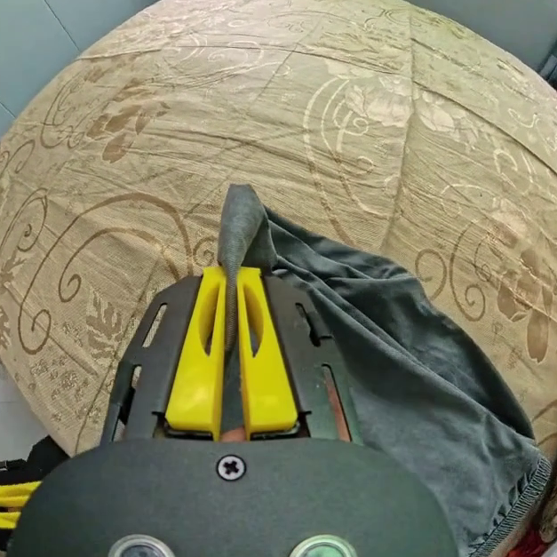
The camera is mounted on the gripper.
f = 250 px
From where this photo was taken, how far away is point [400, 266]? A rough figure will do. Use a full sentence. -> In camera coordinates, point [400, 266] has a depth of 0.26 m.
Work out how far point [239, 160] is from point [375, 210]. A rough figure will do. Use a full sentence. -> The distance from point [239, 160] to point [375, 210] is 0.20 m.
Tell me the distance between the camera and point [375, 210]. A rough figure will do. Use a full sentence. -> From where the picture was taken, point [375, 210] is about 0.30 m away.
How much distance separates the camera from point [219, 185]? A rough figure will do. Use a full sentence. -> Point [219, 185] lies at roughly 0.32 m from the camera.
